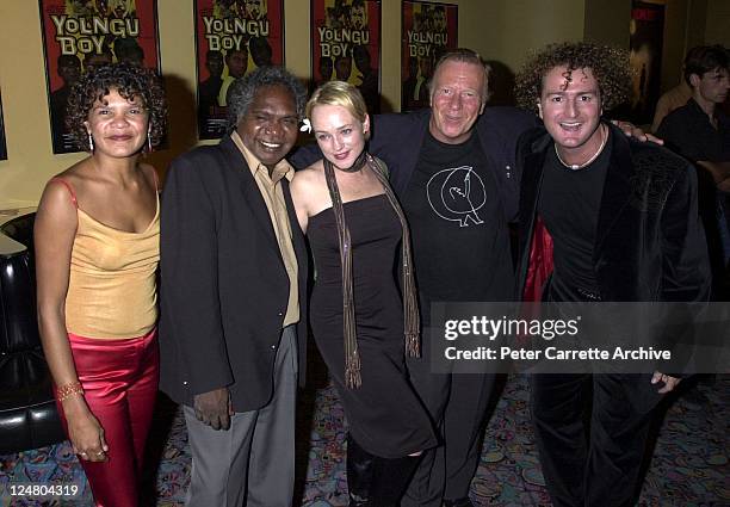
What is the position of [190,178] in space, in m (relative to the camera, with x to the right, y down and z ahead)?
(-0.45, -0.19, 1.71)

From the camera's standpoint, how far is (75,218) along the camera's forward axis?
1.66 m

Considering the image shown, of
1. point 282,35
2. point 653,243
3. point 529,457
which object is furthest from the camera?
point 282,35

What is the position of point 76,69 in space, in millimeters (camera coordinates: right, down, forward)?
(-1633, -1041, 3742)

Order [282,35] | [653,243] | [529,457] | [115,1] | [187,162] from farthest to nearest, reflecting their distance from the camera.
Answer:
[282,35] → [115,1] → [529,457] → [653,243] → [187,162]

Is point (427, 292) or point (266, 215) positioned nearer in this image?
point (266, 215)

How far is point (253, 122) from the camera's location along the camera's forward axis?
6.07ft

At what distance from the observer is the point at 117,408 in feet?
5.93

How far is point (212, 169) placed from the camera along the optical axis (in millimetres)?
1746

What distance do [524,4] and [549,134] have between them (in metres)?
4.71

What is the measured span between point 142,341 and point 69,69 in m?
2.47

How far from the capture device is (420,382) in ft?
7.75

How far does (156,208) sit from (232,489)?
85 cm

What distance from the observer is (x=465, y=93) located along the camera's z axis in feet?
7.47

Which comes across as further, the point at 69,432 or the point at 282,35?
the point at 282,35

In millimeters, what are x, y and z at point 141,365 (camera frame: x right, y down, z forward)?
(-633, 317, 1868)

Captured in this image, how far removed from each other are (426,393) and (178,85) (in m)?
2.84

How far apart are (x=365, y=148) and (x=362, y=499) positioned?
1307 mm

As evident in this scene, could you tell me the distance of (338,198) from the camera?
2.05m

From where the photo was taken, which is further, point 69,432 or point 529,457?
point 529,457

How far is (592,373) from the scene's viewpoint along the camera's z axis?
2400 millimetres

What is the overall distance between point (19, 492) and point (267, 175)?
1.94m

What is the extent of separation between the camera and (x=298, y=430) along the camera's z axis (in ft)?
11.1
